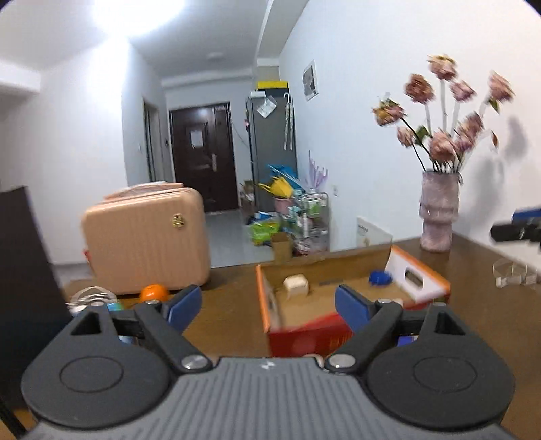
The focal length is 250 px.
Query: Please estimate how far the point at (86, 234) lies from the point at (342, 126).
[A] 1.73 m
[B] 3.13 m
Result: A
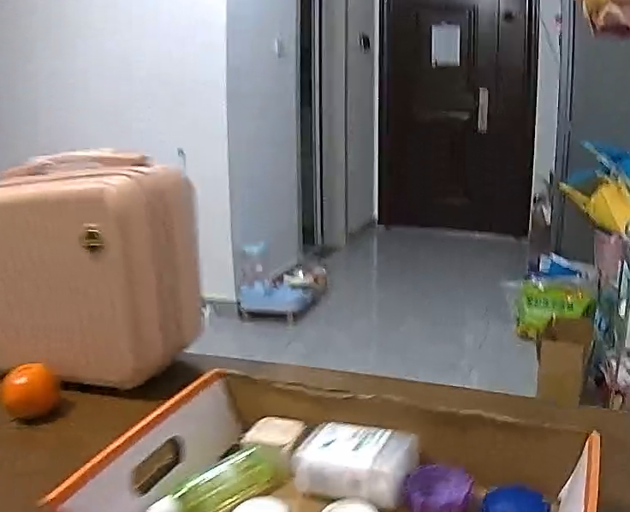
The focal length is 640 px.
Query: Please estimate how far the point at (283, 289) lies from the point at (389, 388).
[A] 2.51 m
[B] 1.16 m
Result: A
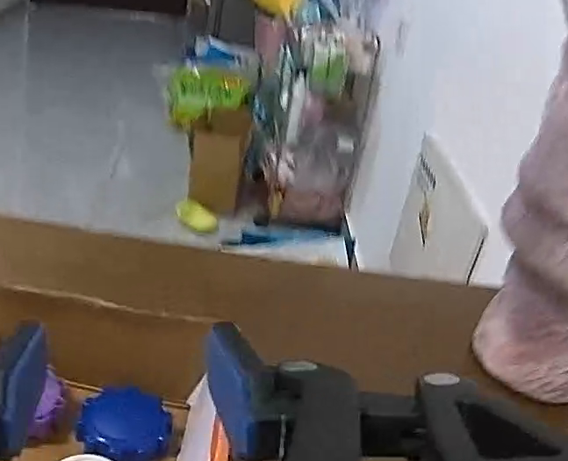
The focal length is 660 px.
Query: Please estimate how far the point at (91, 80) lies from the point at (14, 314).
[A] 0.78 m
[B] 2.98 m
[C] 1.52 m
[D] 5.84 m
Result: B
